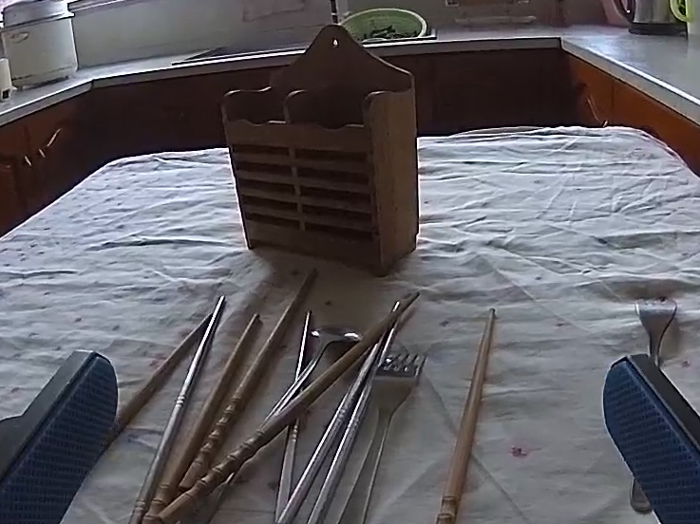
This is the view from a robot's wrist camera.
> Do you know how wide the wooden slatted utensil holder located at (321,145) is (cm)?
15.6 cm
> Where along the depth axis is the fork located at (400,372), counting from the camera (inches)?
About 12.4 in.
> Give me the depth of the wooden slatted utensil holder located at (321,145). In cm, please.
43.6 cm, roughly.
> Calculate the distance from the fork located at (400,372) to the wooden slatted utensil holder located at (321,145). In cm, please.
18.8 cm
